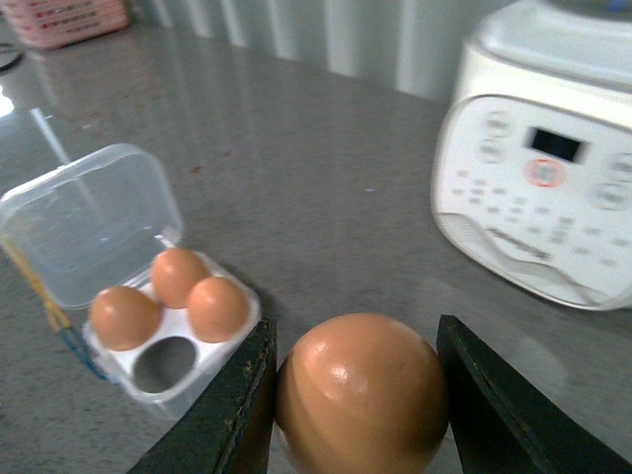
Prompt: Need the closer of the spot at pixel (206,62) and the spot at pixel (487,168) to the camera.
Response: the spot at pixel (487,168)

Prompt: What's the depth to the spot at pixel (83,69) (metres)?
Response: 0.829 metres

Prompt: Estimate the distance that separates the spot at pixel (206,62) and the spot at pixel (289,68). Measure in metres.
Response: 0.194 metres

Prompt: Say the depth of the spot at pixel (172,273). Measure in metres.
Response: 0.280 metres

